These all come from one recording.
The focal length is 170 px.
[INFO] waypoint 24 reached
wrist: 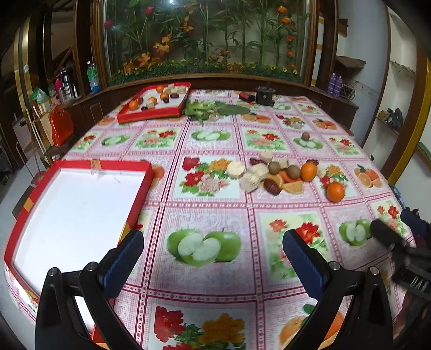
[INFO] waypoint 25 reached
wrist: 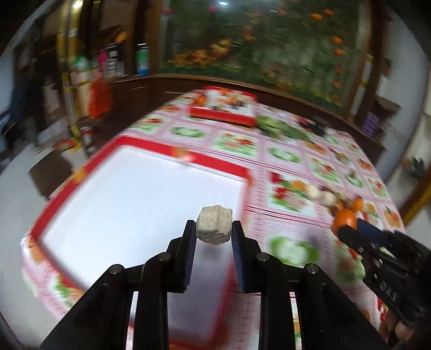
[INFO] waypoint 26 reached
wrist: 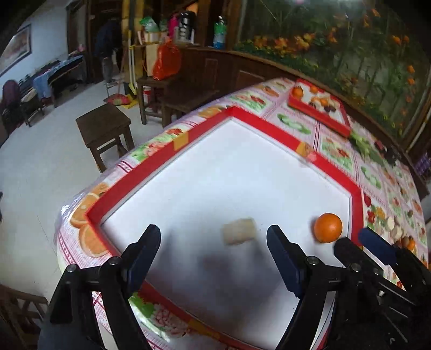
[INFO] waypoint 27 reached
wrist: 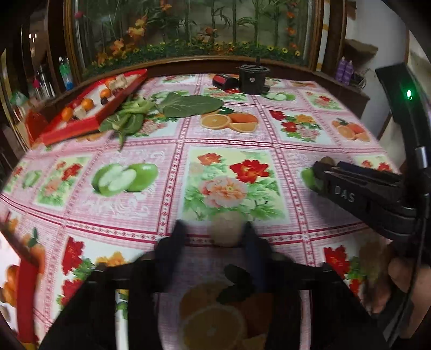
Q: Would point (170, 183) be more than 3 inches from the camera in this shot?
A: yes
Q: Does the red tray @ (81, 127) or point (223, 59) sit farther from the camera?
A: point (223, 59)
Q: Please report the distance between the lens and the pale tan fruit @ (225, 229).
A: roughly 4.3 inches
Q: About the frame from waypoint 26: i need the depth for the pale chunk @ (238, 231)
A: roughly 5.7 inches
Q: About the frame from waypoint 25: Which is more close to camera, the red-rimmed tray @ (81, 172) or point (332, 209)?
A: the red-rimmed tray @ (81, 172)
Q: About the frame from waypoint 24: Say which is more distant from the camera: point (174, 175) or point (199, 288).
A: point (174, 175)
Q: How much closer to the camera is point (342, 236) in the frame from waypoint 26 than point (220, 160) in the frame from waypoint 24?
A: 4.8 inches
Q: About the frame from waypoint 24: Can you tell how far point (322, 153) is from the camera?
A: roughly 12.1 inches
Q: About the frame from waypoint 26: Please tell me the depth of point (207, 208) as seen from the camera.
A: roughly 6.1 inches
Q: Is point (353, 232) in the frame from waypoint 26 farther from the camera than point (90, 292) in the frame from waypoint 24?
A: yes
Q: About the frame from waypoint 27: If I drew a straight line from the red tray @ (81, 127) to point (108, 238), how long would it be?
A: roughly 8.1 inches
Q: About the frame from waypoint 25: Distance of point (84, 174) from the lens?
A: roughly 8.0 inches
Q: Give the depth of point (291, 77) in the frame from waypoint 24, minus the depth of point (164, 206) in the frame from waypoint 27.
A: 35.8 inches
